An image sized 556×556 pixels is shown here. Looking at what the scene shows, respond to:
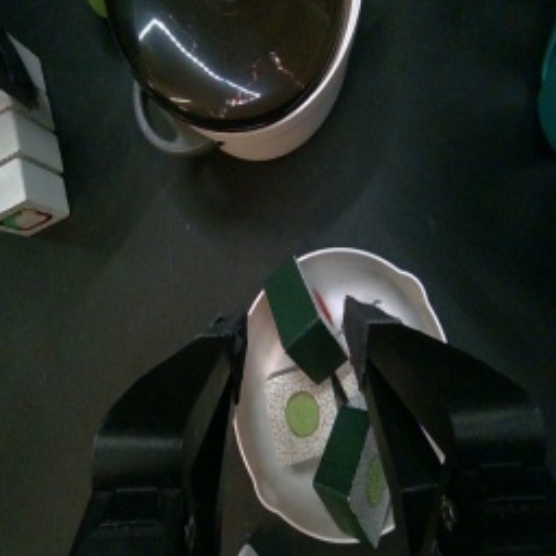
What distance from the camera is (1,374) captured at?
23.1 centimetres

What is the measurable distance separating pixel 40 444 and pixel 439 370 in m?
0.250

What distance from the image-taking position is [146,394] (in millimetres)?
81

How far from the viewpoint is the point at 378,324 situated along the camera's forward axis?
115mm

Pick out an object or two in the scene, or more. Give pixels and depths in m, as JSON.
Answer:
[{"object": "sushi roll", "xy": [322, 405], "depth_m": 0.179}, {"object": "small white bowl", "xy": [394, 294], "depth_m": 0.186}]

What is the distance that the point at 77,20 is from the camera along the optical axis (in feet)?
0.793

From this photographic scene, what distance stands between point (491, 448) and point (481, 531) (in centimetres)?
1.3

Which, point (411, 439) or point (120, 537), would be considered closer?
point (120, 537)

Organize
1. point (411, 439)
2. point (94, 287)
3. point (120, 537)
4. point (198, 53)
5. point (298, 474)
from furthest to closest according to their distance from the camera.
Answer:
1. point (94, 287)
2. point (298, 474)
3. point (198, 53)
4. point (411, 439)
5. point (120, 537)

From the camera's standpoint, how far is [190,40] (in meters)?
0.145

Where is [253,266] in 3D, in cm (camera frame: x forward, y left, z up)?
(20.8, 1.6, 0.5)

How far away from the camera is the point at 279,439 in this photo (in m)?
0.184

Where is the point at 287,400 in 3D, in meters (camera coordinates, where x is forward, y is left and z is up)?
(0.183, -0.004, -0.050)

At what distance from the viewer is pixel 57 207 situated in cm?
22.1

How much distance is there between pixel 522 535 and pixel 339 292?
0.442 feet

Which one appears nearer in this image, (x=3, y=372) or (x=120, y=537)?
(x=120, y=537)

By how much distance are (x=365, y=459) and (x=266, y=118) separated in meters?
0.121

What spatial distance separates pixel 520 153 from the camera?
0.187 metres
